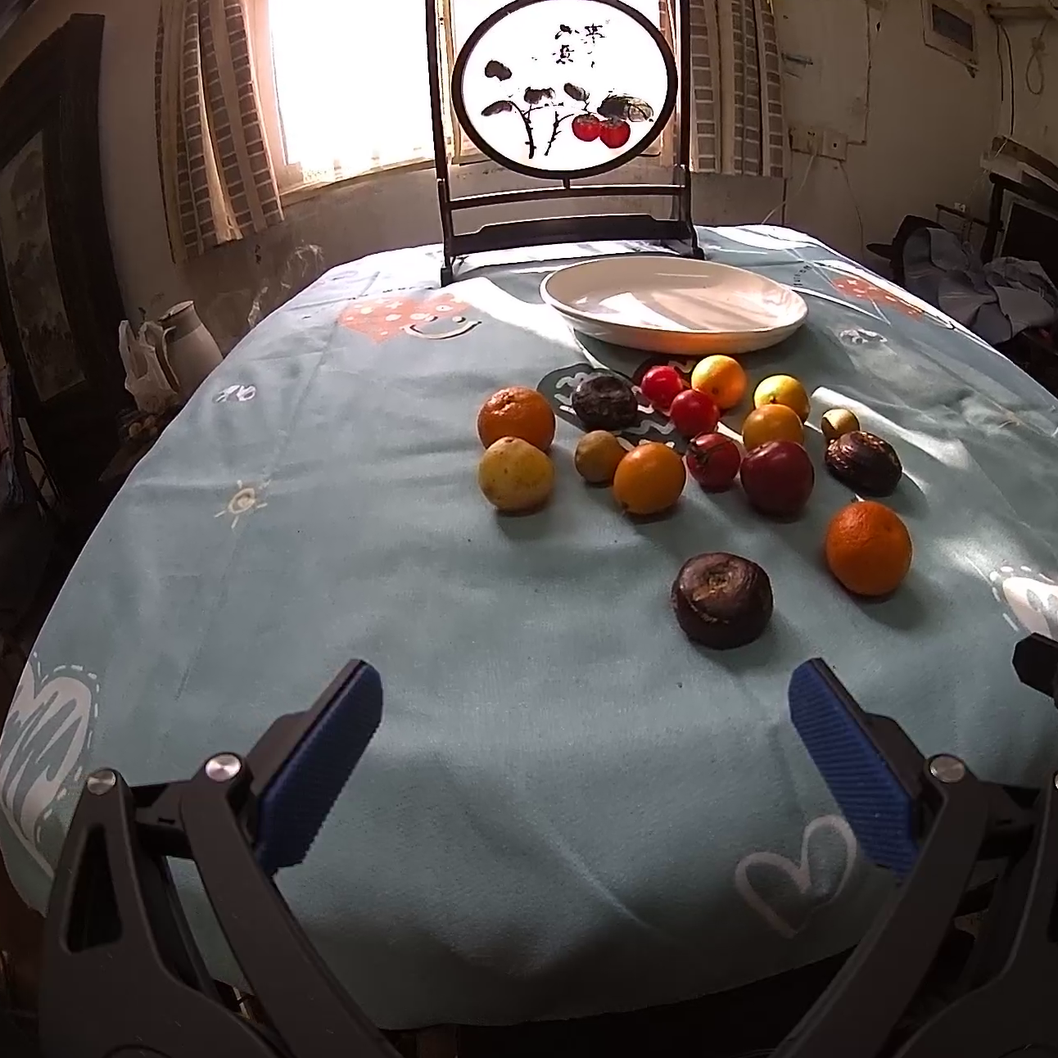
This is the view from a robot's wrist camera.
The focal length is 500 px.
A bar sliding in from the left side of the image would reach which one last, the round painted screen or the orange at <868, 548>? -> the orange
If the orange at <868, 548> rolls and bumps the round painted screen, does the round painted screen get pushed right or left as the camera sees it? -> left
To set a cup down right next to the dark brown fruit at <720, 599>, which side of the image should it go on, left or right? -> right
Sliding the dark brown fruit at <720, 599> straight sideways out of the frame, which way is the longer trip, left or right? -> left
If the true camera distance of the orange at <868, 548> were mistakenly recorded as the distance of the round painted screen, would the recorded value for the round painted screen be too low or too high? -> too low
